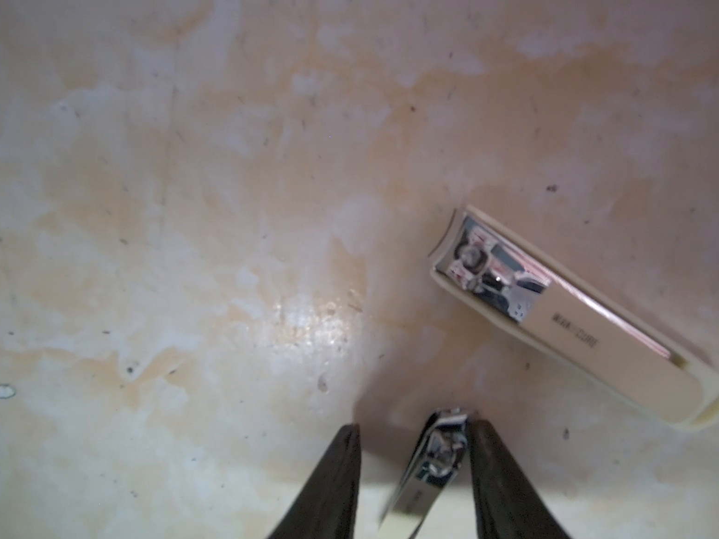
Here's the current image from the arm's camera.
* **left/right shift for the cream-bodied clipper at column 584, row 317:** Right by 41 millimetres
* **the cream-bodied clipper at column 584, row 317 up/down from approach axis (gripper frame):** Up by 47 millimetres
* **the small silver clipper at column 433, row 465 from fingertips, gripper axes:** Right by 7 millimetres, down by 2 millimetres and back by 3 millimetres
